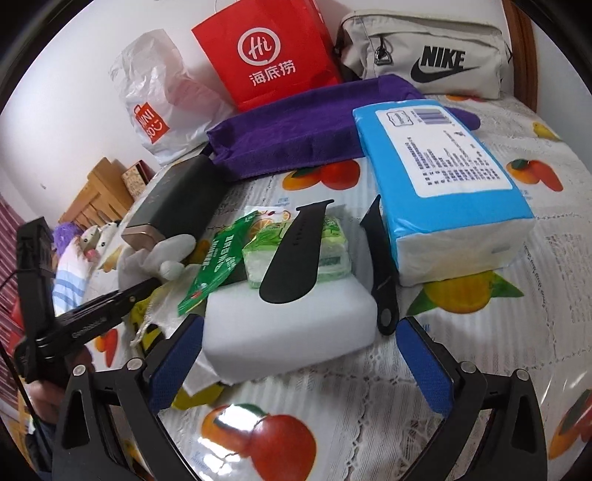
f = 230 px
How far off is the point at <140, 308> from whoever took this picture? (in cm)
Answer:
The camera is 14.9 cm from the point at <140, 308>.
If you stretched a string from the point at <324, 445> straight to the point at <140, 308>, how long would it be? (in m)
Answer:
My estimate is 0.168 m.
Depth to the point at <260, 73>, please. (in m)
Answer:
The depth is 0.340 m.
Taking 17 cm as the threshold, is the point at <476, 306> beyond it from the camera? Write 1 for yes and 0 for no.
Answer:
0
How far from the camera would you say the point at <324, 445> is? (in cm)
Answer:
It's roughly 9.3 cm from the lens.
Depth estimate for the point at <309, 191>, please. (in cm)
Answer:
That's 22.0 cm.
